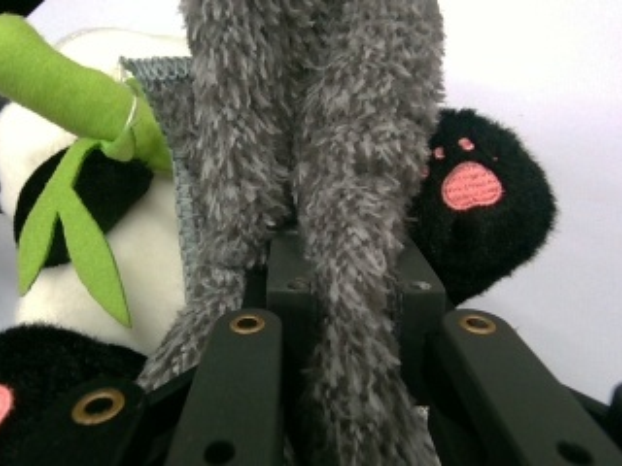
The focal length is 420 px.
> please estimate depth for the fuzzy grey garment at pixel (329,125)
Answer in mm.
90 mm
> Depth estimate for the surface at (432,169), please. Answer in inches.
4.1 in
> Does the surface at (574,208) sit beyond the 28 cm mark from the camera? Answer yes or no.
no
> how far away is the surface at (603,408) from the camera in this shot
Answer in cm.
6.3 cm
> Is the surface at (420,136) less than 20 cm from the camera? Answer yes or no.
yes
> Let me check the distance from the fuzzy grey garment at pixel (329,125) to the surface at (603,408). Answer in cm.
6.8 cm
